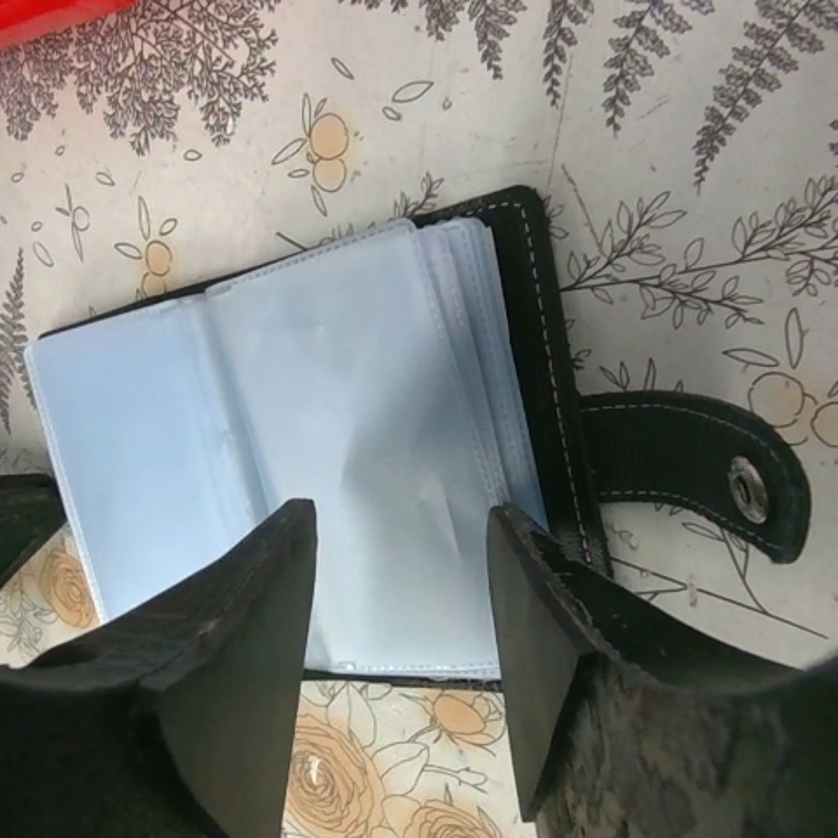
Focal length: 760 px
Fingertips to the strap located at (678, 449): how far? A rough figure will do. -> Distance is 2 inches.
